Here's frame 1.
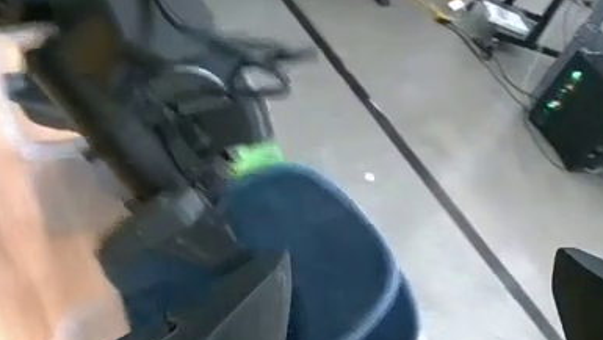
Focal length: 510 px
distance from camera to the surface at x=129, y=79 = 0.33 m
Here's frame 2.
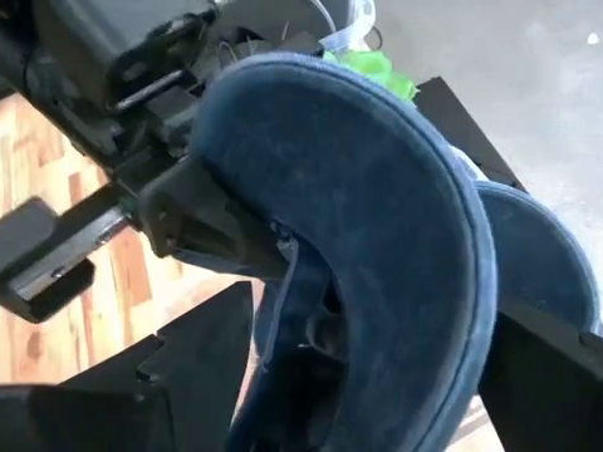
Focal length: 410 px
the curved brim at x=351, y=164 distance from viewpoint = 0.10 m
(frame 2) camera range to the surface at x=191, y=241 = 0.17 m
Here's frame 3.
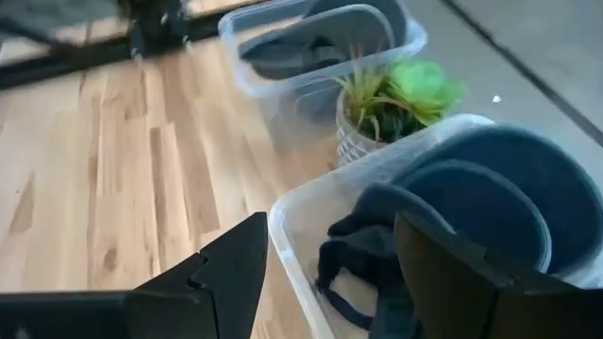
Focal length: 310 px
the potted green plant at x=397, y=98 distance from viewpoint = 0.33 m
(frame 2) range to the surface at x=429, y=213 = 0.08 m
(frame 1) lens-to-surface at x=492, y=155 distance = 2.38 m
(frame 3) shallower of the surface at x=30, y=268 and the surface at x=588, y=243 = The surface at x=588, y=243
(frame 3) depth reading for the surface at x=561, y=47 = 1.76 m
